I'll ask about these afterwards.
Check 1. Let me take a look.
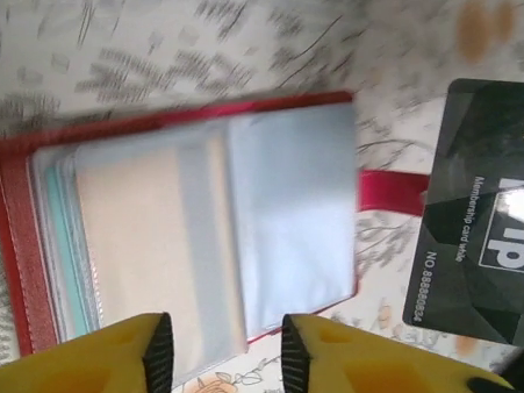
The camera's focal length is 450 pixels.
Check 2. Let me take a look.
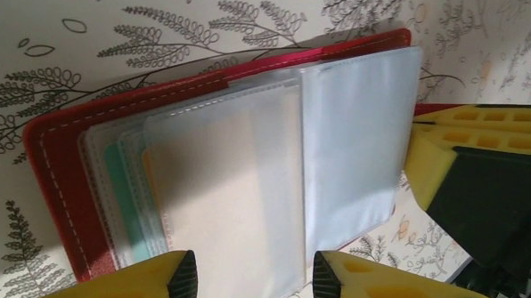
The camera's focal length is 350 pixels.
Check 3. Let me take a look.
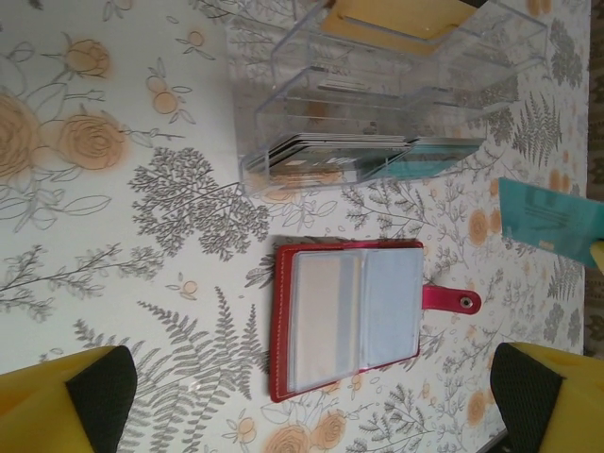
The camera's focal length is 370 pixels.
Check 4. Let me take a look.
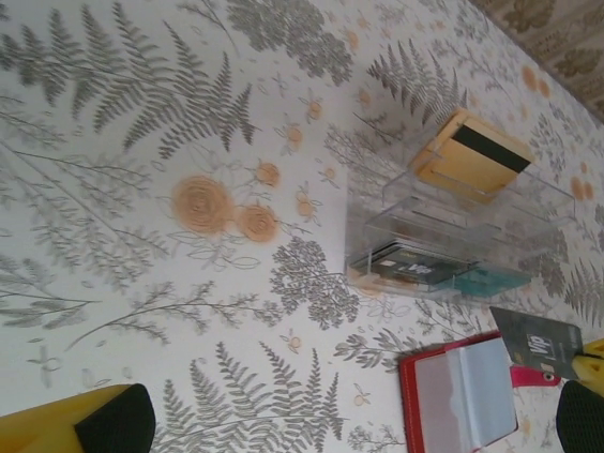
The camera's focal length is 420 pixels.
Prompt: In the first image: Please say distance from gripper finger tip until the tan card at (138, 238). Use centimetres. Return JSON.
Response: {"value_cm": 6.6}

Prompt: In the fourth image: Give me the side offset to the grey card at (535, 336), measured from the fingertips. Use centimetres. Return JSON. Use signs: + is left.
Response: {"left_cm": -12.3}

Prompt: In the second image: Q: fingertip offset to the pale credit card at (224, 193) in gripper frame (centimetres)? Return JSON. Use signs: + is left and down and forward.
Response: {"left_cm": 1.0, "down_cm": -0.6, "forward_cm": 2.6}

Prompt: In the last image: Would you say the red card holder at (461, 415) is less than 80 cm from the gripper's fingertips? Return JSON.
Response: {"value": true}

